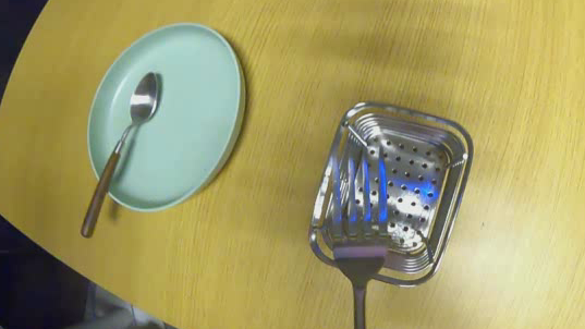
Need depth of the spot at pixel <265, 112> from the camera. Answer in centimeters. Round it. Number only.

32

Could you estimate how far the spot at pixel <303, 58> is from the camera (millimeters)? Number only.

311

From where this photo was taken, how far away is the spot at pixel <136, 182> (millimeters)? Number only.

354

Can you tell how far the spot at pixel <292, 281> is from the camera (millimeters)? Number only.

293

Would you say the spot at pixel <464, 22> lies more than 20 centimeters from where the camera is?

yes

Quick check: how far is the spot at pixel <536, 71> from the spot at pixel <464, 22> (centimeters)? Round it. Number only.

8

